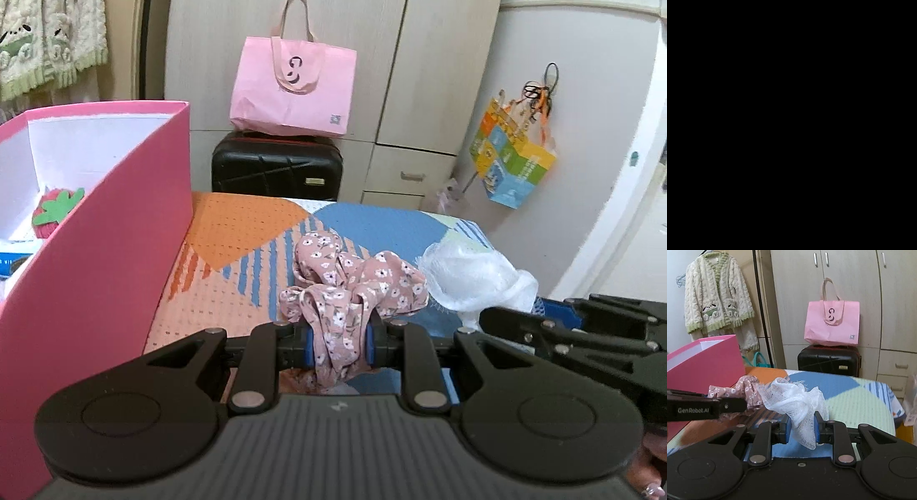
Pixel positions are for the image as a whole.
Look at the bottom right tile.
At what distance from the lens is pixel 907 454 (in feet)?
0.145

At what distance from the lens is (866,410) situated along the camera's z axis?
0.713 feet

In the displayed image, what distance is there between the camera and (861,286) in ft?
2.359

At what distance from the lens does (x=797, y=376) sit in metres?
0.342

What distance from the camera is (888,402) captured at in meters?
0.229

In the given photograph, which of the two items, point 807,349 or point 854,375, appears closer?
point 854,375

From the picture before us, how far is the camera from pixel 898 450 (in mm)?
49

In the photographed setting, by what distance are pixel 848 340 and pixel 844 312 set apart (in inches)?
6.54

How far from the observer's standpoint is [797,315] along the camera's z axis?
97.6cm

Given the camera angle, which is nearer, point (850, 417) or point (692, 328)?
point (850, 417)

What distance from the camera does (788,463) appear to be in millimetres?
54

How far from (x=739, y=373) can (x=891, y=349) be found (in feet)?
3.030

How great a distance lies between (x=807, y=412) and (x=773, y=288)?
1.313 meters

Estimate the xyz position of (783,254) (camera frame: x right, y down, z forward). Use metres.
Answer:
(-0.073, -0.838, 0.787)

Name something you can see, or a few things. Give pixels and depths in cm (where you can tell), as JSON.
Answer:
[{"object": "knitted cardigan", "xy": [717, 297], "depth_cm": 89.1}, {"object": "white mesh cloth", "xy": [796, 399]}, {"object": "pink tote bag", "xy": [833, 323], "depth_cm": 79.3}]

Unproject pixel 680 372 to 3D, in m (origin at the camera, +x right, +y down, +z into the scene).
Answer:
(-0.203, -0.007, 0.217)

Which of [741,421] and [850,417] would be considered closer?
[850,417]

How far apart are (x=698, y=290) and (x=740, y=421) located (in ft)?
3.341
